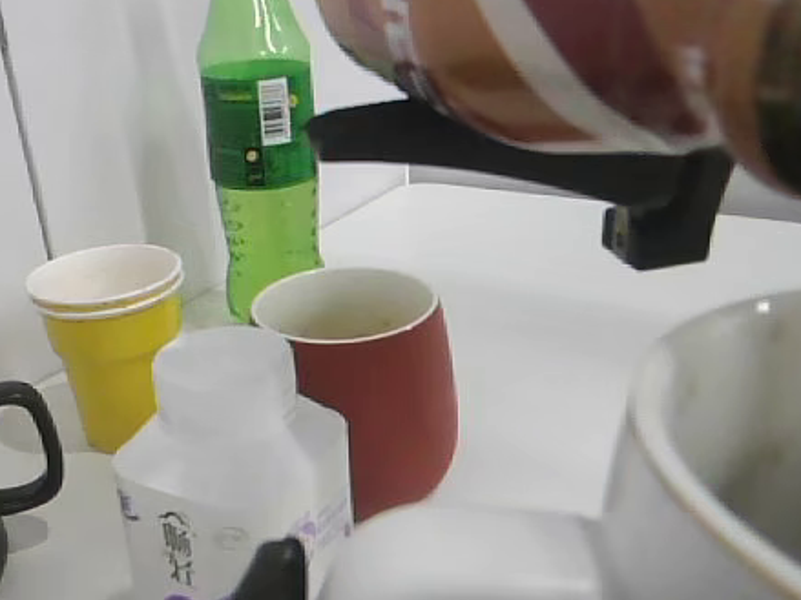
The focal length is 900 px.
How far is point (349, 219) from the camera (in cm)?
71.8
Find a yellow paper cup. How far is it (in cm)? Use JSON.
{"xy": [114, 331], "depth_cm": 40.0}
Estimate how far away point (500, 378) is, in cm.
46.4
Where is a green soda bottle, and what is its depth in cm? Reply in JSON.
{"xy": [261, 132], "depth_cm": 47.4}
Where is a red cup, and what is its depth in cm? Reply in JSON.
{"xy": [362, 387], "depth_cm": 33.9}
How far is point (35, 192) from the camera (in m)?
0.486
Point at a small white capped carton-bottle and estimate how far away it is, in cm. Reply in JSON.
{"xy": [227, 489], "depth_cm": 23.7}
